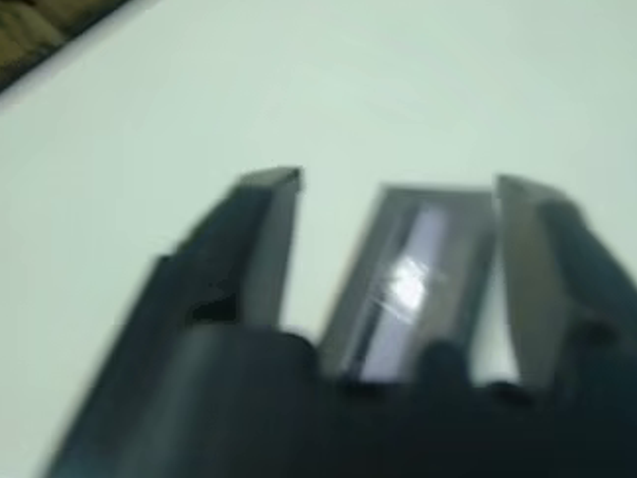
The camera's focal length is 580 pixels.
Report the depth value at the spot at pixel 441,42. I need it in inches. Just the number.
14.7
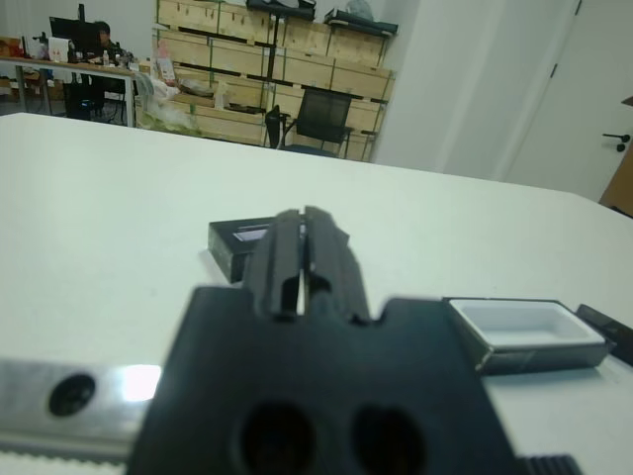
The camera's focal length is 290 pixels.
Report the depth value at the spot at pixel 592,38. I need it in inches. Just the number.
74.9
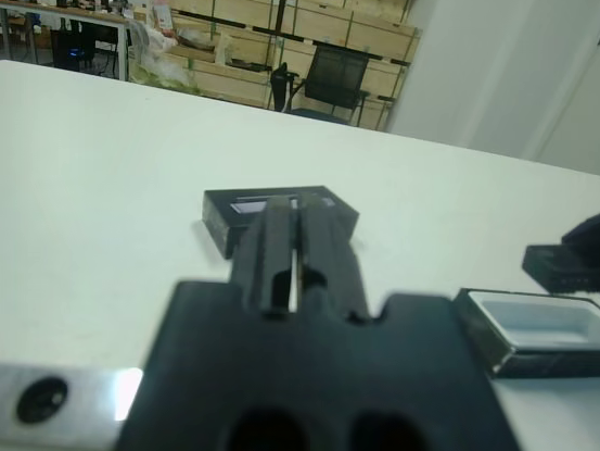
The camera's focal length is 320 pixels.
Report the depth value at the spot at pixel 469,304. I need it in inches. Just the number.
7.7
